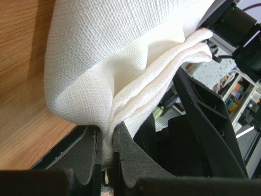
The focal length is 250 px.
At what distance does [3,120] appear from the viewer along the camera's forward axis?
4.03 inches

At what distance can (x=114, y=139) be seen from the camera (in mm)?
106

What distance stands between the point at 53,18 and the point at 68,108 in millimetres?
45

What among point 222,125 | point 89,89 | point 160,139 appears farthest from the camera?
point 160,139

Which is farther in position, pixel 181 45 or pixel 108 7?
pixel 181 45

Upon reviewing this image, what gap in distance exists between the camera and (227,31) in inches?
18.86

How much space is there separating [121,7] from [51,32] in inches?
1.02

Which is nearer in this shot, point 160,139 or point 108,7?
point 108,7

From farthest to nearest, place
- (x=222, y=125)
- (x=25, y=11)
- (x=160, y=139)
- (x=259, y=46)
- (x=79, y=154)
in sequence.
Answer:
(x=259, y=46)
(x=160, y=139)
(x=222, y=125)
(x=79, y=154)
(x=25, y=11)

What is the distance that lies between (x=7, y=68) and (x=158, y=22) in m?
0.057

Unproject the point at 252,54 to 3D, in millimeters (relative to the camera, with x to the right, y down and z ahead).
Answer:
(221, -81, 467)

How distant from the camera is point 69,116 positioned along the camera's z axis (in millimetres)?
117

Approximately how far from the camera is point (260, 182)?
0.035 meters

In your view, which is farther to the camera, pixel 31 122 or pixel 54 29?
pixel 31 122

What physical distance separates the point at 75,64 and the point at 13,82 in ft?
0.080

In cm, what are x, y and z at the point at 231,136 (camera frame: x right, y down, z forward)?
(8.8, 3.4, 22.6)

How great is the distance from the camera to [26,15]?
0.229 ft

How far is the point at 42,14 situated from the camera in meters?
0.076

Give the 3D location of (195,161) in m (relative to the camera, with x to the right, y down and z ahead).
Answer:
(0.059, 0.058, 0.233)

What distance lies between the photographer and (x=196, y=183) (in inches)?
1.33

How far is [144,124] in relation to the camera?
9.12 inches

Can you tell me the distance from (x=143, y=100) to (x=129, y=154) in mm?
66
